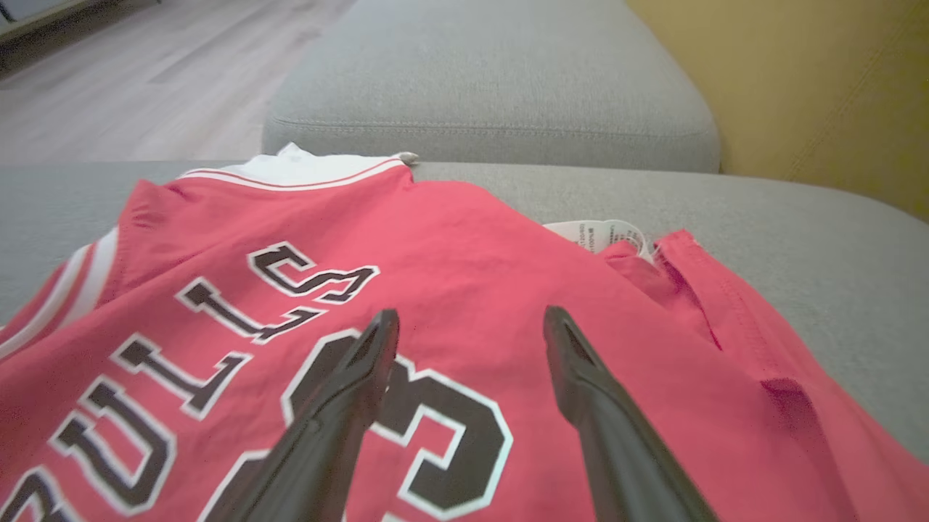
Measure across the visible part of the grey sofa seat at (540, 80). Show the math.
Real size ≈ 50.1 cm
Edges: (293, 71), (694, 87)
Size in pixels = √((694 − 293)² + (87 − 71)²) = 401 px
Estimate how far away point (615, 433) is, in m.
0.071
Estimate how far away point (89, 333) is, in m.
0.133
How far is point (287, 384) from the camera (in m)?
0.131
